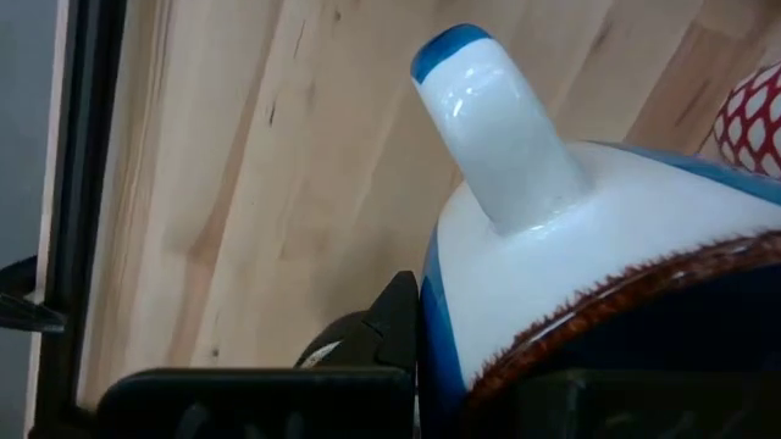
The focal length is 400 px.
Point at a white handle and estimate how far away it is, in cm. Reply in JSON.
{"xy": [525, 177], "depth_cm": 6.2}
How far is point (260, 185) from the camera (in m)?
0.275
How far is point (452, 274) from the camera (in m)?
0.071
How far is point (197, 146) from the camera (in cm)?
27.2
